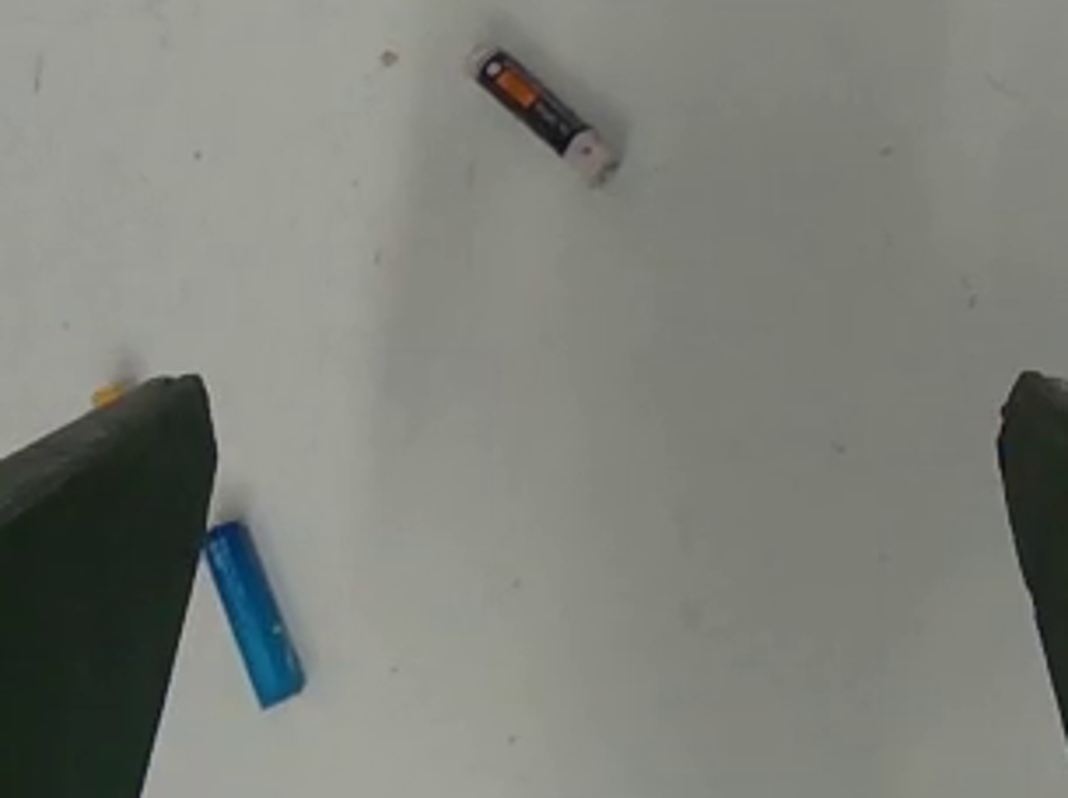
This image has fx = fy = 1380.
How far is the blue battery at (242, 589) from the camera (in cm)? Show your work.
Physical span ≈ 4.2 cm
Opposite edges: (219, 528), (285, 697)
Apparent span = √((285 - 219)² + (697 - 528)²) = 181 px
Distance from the camera = focal length · physical span / apparent span = 1380 · 4.2 / 181 = 32.0 cm
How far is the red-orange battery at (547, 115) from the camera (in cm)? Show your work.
Physical span ≈ 4.2 cm
Opposite edges: (476, 51), (611, 174)
Apparent span = √((611 - 476)² + (174 - 51)²) = 183 px
Distance from the camera = focal length · physical span / apparent span = 1380 · 4.2 / 183 = 31.7 cm
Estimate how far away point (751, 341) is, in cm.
29.0
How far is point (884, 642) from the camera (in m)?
0.275
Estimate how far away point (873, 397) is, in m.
0.280
